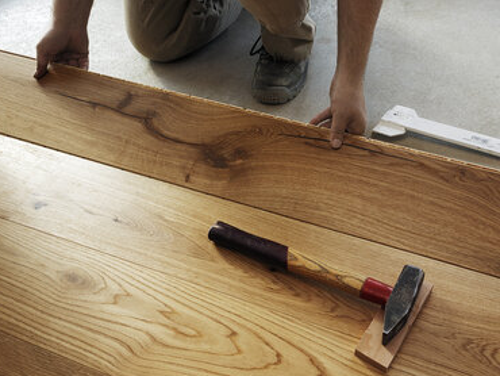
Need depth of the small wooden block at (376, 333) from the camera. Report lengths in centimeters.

approx. 81.8 centimeters

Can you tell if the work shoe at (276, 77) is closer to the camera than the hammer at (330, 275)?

no

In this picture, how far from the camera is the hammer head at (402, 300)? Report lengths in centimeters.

approx. 81.2 centimeters

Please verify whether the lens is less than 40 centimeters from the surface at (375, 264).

no

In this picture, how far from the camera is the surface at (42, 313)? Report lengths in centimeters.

approx. 86.8 centimeters

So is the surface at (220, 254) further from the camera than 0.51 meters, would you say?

yes

